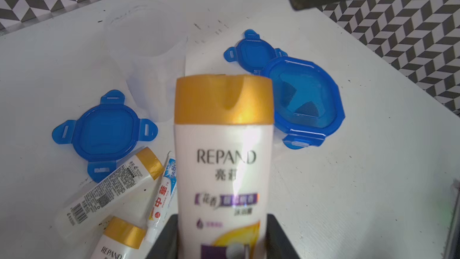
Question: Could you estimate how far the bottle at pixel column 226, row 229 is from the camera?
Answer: About 3.1 in from the camera.

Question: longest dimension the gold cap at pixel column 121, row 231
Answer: 1.6 in, roughly.

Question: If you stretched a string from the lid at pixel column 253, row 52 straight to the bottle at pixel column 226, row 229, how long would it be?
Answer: The distance is about 14.3 in.

